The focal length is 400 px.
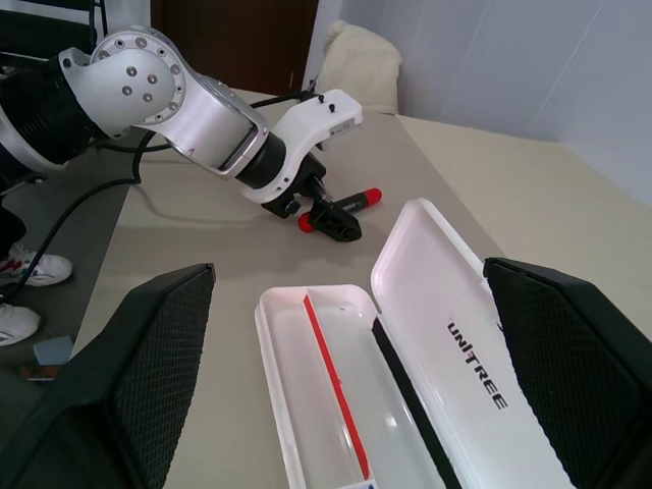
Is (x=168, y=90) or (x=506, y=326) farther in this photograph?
(x=168, y=90)

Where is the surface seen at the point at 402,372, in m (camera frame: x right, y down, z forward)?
(0.054, 0.085, 0.265)

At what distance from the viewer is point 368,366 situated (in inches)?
10.89

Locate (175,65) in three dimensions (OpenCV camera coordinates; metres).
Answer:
(-0.093, -0.114, 0.255)

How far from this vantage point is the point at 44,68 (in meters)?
0.247

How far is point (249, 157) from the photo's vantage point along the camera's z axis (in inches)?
11.88

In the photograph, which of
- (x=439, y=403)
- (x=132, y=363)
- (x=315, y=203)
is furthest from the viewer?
(x=315, y=203)

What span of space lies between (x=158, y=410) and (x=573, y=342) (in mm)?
72

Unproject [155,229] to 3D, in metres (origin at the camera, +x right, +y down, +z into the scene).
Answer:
(-0.141, -0.012, 0.340)

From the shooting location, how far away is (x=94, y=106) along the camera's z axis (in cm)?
25.0

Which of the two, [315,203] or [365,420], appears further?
[315,203]

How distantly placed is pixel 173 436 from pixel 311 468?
169mm

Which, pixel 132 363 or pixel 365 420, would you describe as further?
pixel 365 420

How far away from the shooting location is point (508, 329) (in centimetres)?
9.1

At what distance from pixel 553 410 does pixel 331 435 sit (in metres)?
0.181

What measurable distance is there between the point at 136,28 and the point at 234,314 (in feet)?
0.647

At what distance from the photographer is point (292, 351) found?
0.269 metres

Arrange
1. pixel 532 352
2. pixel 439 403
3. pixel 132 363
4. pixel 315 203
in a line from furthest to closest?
pixel 315 203 > pixel 439 403 > pixel 532 352 > pixel 132 363

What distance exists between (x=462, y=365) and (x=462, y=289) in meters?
0.043

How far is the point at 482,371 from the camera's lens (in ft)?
0.696

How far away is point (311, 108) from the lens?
13.03 inches

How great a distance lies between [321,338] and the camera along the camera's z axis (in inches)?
10.71

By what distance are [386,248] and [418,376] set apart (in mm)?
91
